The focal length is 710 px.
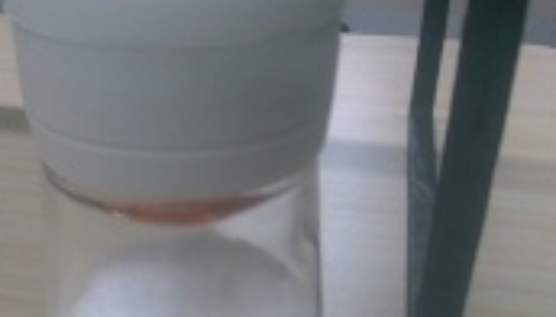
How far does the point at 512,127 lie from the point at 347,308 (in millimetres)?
181

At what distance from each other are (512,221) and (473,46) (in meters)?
0.160

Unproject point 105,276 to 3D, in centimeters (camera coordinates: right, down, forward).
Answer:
(-3.2, 2.2, 12.7)

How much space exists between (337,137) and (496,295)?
0.134m

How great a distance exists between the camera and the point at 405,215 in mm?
306

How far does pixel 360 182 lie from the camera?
330 millimetres

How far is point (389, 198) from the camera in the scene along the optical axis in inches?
12.48

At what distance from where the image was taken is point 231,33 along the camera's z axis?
102 millimetres

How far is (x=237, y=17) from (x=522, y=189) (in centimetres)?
25.7

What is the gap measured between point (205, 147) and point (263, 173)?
0.039ft

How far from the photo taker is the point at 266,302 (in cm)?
13.4

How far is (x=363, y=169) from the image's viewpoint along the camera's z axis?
0.340m

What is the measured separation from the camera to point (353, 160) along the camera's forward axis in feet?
1.145

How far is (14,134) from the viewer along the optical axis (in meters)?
0.364

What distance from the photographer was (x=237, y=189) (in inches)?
4.55

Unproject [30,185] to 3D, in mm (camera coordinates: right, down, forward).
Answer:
(-115, 13, 317)

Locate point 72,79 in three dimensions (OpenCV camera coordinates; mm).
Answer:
(-32, -12, 106)
